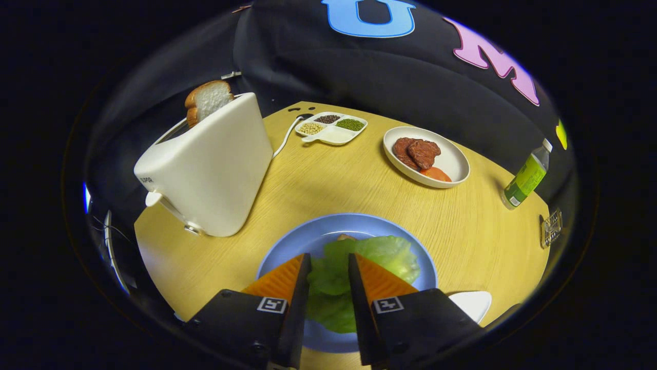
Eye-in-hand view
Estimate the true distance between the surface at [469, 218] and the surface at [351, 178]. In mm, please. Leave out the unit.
234
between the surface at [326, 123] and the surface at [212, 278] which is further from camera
surface at [326, 123]
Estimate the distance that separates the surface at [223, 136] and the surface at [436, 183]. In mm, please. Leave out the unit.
325
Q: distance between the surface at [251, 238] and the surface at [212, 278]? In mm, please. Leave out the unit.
96
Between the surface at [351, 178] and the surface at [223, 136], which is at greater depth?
surface at [351, 178]
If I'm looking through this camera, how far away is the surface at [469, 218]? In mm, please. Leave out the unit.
222
